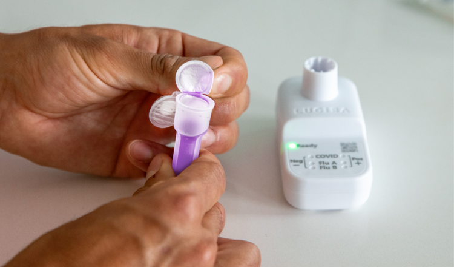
Tell me how wide the white test device is. I need it in cm. Digits only. 5.0
Tell me how far into the scene the white test device sits, measured from the camera. I need it in cm. Digits only. 33.7
Give me the depth of the purple plastic vial. I need it in cm. Digits only. 27.0
